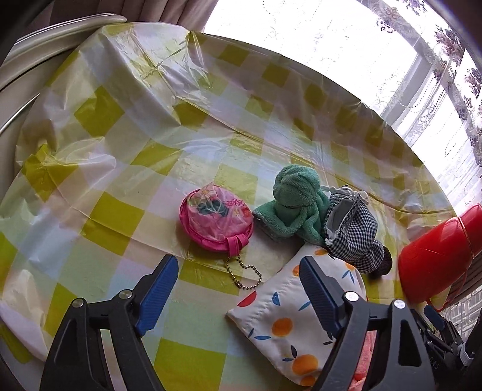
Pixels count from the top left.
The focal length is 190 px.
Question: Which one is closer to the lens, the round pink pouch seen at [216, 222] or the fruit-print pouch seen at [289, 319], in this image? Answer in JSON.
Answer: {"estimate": "fruit-print pouch"}

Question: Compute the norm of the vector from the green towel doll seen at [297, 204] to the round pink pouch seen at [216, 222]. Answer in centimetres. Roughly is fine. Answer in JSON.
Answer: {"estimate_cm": 9}

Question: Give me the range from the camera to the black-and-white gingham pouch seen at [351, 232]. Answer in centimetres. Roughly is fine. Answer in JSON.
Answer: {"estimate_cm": 18}

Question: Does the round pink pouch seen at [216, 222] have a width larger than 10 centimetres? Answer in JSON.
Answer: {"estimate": false}

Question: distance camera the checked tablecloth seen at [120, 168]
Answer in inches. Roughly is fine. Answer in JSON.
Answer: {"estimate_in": 8}

